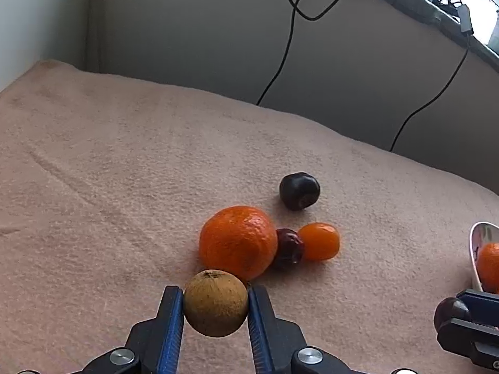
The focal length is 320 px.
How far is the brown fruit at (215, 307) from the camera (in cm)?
11.9
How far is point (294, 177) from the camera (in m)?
0.218
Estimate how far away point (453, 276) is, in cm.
22.1
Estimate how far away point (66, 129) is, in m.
0.219
